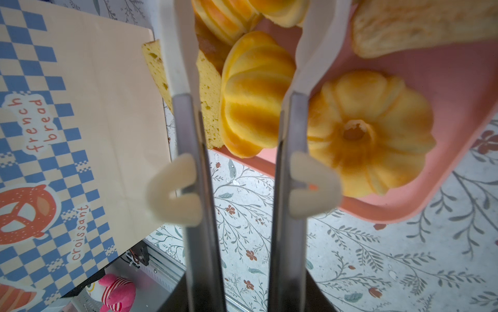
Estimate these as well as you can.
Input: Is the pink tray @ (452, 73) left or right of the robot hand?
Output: right
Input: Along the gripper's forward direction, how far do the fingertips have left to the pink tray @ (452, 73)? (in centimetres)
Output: 6.1 centimetres
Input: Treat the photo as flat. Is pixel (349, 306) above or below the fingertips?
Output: below
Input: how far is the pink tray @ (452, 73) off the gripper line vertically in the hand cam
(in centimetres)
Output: up by 7.9 centimetres
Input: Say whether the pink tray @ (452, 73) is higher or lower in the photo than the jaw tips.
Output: higher
